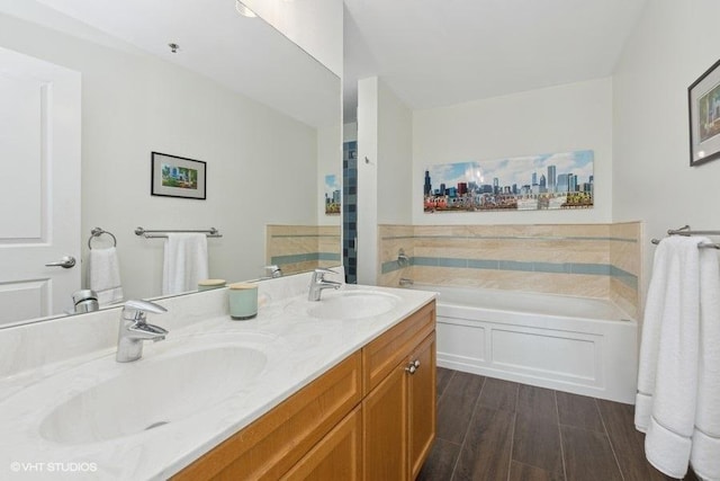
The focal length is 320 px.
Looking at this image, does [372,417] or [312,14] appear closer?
[372,417]

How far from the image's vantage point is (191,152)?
3.68 ft

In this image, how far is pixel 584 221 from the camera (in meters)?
2.87

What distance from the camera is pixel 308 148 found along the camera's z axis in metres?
1.74

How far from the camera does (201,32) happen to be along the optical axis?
1133 millimetres

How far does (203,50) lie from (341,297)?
1.17 m

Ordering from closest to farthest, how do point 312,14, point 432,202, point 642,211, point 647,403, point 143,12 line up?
1. point 143,12
2. point 647,403
3. point 312,14
4. point 642,211
5. point 432,202

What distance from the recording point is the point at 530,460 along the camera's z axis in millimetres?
1618

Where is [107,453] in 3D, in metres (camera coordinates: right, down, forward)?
(-0.36, 0.30, 0.45)

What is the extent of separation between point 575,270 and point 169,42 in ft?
10.8

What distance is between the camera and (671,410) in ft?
3.49

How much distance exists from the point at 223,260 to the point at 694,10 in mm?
2252

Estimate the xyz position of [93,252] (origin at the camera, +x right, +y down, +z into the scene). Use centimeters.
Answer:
(-73, 3, 88)

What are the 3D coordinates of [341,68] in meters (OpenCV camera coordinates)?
(-0.12, -1.08, 2.01)

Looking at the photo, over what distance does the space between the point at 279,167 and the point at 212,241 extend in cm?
52

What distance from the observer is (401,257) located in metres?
3.25

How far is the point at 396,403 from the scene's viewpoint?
1183 millimetres

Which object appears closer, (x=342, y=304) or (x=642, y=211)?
(x=342, y=304)

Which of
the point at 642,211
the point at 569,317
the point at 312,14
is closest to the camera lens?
the point at 312,14

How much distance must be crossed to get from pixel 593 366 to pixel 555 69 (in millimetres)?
2340

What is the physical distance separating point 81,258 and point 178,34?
0.77m

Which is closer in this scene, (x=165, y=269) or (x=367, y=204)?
(x=165, y=269)

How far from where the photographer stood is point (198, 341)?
917mm
